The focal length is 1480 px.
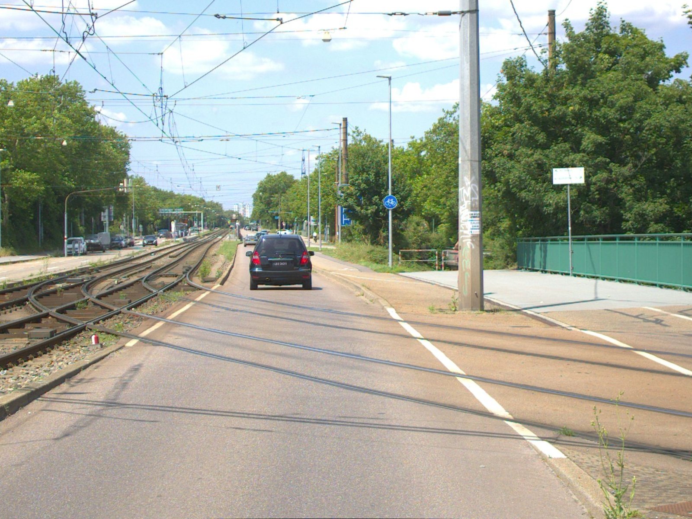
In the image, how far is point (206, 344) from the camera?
20.3 m

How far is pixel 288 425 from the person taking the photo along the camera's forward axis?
38.7ft

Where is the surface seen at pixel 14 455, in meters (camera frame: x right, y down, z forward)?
(-2.29, 1.34, 10.18)

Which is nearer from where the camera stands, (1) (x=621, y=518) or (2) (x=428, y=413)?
(1) (x=621, y=518)

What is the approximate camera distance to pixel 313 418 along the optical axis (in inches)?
489

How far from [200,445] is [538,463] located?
96.9 inches

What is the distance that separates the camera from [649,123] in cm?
5249

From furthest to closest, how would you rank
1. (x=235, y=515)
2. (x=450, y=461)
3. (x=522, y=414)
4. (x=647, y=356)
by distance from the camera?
(x=647, y=356) → (x=522, y=414) → (x=450, y=461) → (x=235, y=515)

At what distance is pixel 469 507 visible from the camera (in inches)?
329

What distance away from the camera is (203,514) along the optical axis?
797 centimetres

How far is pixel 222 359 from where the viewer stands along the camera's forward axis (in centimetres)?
1808

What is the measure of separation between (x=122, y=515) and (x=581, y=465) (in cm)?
321

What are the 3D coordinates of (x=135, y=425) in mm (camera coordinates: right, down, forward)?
(-1694, 1323, 11895)

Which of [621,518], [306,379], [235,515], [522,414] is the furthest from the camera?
[306,379]

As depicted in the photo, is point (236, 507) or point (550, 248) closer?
point (236, 507)

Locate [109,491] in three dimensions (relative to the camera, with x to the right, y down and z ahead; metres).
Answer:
(-1.39, 1.36, 8.70)

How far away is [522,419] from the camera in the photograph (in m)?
12.6

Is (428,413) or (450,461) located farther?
(428,413)

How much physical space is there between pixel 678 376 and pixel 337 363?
13.1ft

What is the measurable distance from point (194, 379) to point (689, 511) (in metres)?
8.42

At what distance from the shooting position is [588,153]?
56501 millimetres

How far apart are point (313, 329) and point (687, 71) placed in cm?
4077

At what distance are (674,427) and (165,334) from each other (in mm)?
11758
